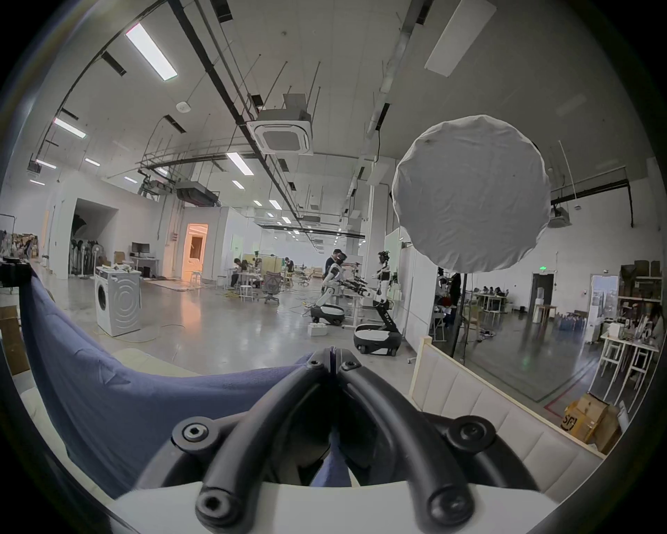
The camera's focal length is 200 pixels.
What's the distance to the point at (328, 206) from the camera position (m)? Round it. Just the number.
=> 7.85
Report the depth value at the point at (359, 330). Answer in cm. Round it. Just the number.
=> 288
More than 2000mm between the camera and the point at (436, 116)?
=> Yes
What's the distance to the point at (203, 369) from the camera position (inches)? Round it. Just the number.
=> 64
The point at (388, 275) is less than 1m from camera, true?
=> No
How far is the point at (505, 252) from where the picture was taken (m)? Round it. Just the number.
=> 0.76
